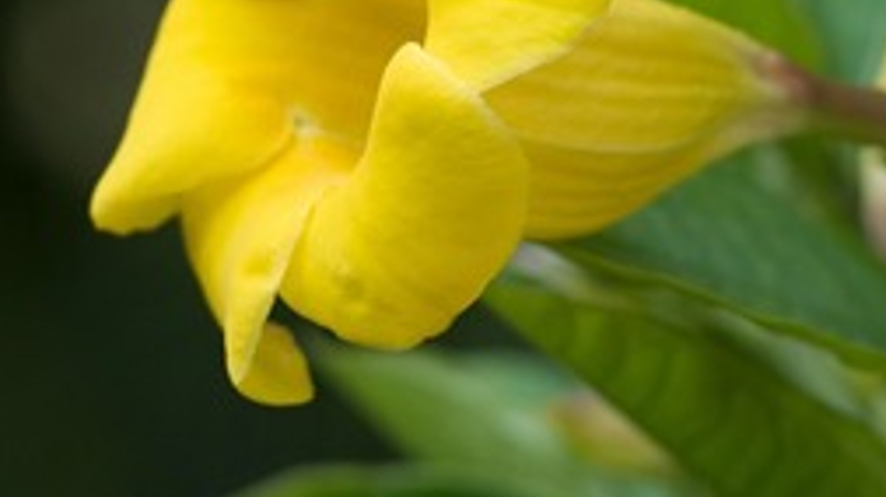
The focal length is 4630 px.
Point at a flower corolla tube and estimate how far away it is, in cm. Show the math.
Pixel: (400, 61)
Endpoints: (92, 194), (709, 19)
Span in pixels = sqrt((709 - 92)**2 + (194 - 19)**2) = 641 px
Physical span ~ 4.8 cm
Depth = focal length * physical span / span in pixels = 4630 * 4.8 / 641 = 34.7 cm
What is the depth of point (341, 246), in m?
0.333
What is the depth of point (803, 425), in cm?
37.1
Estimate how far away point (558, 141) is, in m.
0.348
